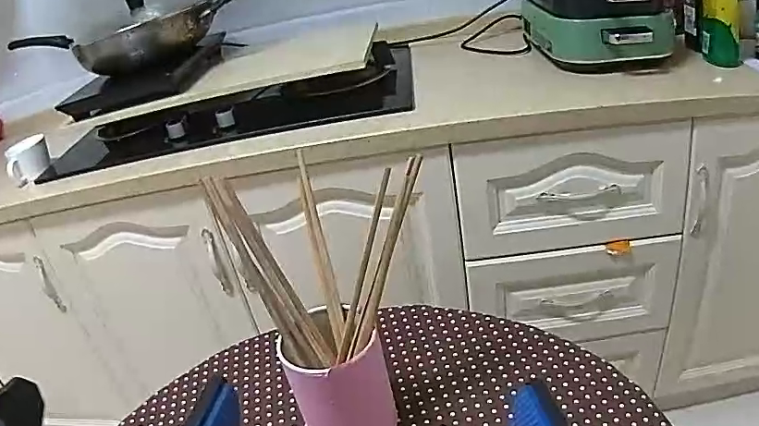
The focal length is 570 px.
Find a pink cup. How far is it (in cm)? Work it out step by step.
Pixel: (347, 404)
Edge pixels: (296, 401), (390, 382)
Apparent size = √((390 - 296)² + (401 - 382)²) = 96 px
Actual size ≈ 7.7 cm
Distance = focal length · actual size / apparent size = 570 · 7.7 / 96 = 45.7 cm
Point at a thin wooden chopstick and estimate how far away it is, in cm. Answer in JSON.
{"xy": [352, 325], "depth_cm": 46.0}
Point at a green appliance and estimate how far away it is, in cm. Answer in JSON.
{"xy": [593, 7], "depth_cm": 83.4}
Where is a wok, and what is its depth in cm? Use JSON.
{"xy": [152, 42], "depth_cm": 98.1}
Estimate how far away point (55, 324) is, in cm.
111.8
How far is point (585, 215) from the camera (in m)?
0.90
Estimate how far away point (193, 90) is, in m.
0.98
